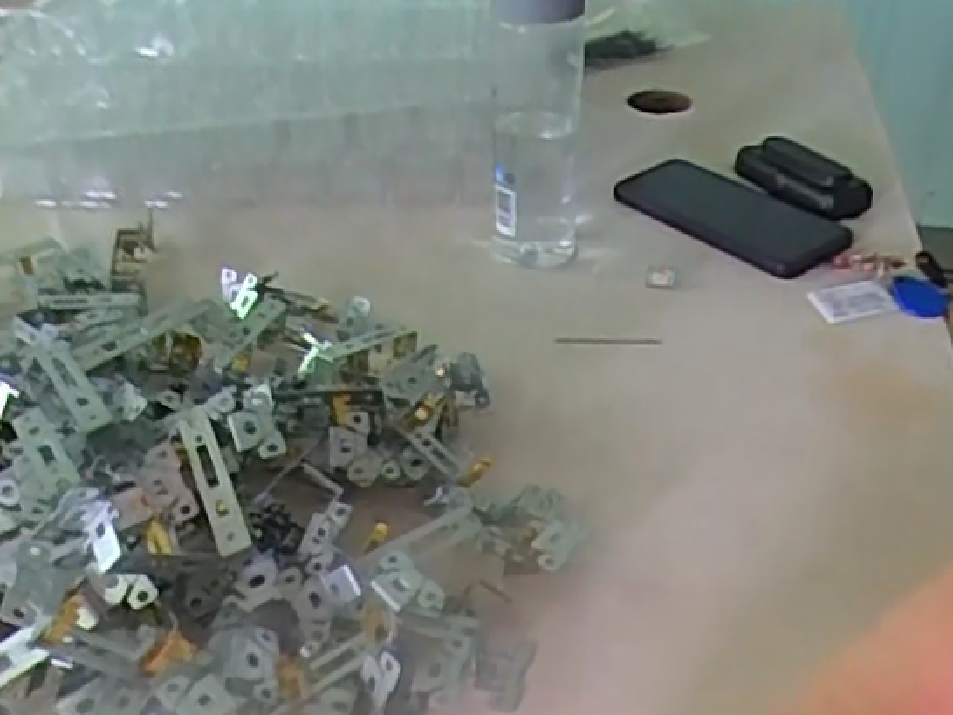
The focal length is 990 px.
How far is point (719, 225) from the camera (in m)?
0.726
